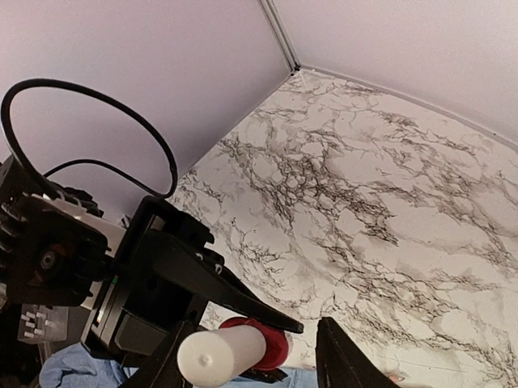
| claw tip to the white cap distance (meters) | 0.04 |
